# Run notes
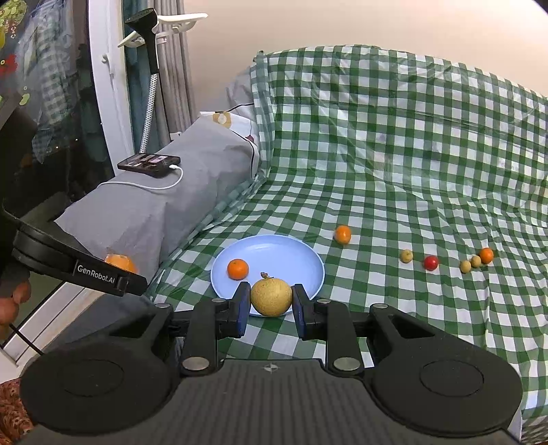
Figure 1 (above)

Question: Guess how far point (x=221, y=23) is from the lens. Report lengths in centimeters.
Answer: 84.2 cm.

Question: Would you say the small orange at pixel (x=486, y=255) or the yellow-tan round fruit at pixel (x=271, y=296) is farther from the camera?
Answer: The small orange.

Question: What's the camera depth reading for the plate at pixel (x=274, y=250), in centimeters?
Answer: 51.2 cm.

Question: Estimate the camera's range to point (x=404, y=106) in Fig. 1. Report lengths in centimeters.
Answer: 62.3 cm.

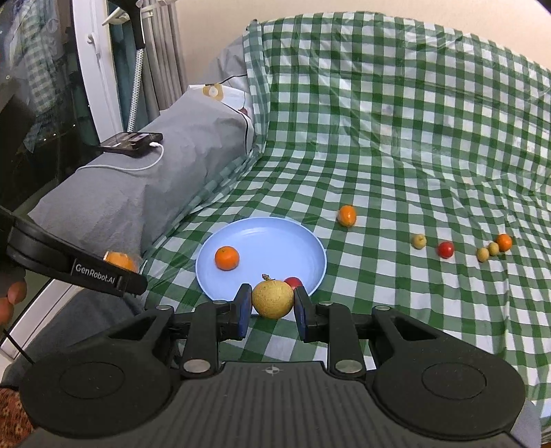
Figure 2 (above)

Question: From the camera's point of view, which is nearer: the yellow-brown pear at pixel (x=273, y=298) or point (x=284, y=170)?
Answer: The yellow-brown pear at pixel (x=273, y=298).

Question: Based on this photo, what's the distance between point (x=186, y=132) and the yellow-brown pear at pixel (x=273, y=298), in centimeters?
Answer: 48.0 cm.

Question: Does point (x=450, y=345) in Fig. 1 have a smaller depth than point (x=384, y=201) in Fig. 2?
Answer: Yep.

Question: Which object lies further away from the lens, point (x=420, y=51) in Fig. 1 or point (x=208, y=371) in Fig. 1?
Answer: Point (x=420, y=51) in Fig. 1.

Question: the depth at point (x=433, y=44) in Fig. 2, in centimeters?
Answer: 45.5 cm.

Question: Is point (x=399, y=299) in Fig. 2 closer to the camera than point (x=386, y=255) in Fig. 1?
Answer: Yep.

